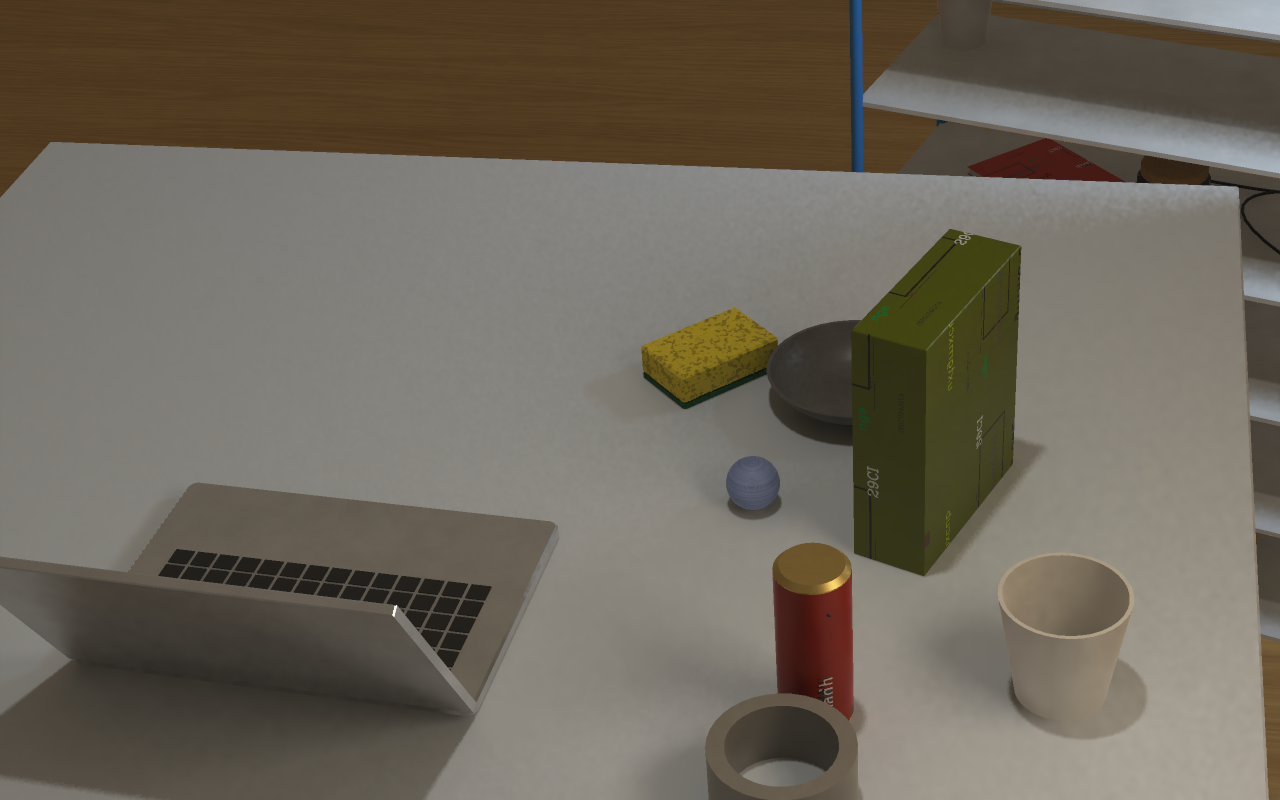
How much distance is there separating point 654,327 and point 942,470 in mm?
419

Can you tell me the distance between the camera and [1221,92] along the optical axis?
2581 mm

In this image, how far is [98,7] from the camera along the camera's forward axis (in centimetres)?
474.7

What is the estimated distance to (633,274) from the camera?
2.000 meters

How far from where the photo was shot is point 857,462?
1.582 meters

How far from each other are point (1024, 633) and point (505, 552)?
0.427 m

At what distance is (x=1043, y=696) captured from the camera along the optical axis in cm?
145.7

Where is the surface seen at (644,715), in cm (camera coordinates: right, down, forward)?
(0.3, 22.3, 150.2)

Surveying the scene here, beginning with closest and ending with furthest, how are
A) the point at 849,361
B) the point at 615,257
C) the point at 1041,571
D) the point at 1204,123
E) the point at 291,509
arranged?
the point at 1041,571, the point at 291,509, the point at 849,361, the point at 615,257, the point at 1204,123

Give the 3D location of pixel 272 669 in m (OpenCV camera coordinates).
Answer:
(-0.260, 0.191, 1.502)

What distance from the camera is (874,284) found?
1.956 m

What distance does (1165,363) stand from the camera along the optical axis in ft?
5.965

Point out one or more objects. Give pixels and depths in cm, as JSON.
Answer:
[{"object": "laptop", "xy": [298, 635], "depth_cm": 141.1}]

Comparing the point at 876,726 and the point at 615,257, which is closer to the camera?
the point at 876,726

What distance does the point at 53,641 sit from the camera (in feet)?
5.079

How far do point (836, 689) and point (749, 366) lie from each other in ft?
1.454

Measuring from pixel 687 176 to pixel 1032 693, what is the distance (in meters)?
0.841

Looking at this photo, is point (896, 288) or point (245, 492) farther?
point (245, 492)
